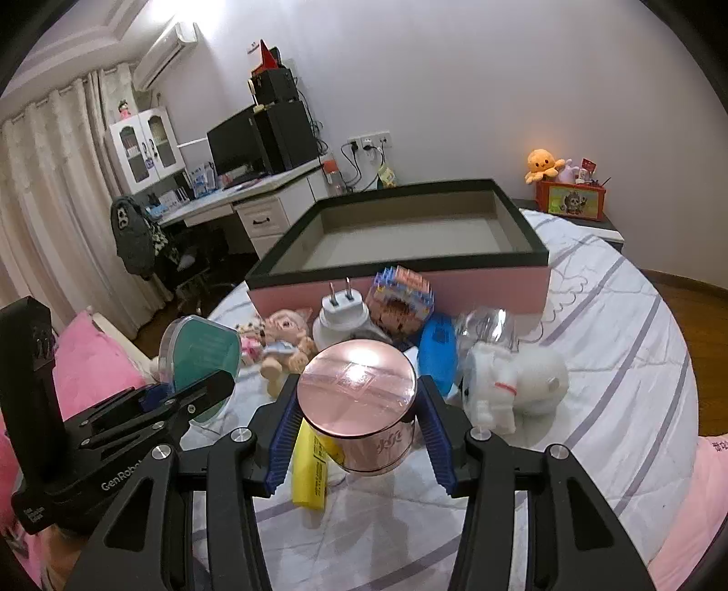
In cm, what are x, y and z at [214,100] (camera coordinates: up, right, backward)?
(151.7, -102.9, -138.8)

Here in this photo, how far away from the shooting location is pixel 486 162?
44.35 inches

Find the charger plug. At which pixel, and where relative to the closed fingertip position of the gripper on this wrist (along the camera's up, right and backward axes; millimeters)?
(339,318), offset (31, -15, -73)

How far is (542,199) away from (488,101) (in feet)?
1.717

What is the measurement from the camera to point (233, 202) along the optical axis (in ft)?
4.088

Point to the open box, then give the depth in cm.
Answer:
[405, 237], 36.7 cm

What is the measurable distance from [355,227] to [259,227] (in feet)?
3.331

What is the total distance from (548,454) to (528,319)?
6.79 inches

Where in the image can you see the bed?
(614,346)

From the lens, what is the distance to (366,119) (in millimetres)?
1217

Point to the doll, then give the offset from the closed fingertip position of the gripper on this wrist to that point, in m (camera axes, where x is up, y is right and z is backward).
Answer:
[285, 341], offset (0.012, -0.061, -0.097)

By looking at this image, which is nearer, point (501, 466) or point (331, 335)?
point (501, 466)

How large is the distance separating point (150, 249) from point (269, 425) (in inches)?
73.17

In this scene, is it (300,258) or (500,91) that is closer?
(300,258)

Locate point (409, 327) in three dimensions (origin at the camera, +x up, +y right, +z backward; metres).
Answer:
(-0.012, 0.040, -0.218)

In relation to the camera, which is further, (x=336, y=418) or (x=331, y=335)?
(x=331, y=335)

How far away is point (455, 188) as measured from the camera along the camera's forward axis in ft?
1.204

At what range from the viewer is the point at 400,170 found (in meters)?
1.350

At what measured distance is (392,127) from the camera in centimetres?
120.1

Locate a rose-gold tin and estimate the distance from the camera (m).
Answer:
(360, 400), 0.095 m

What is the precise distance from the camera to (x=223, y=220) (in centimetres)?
207.3

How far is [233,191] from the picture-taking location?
1334mm
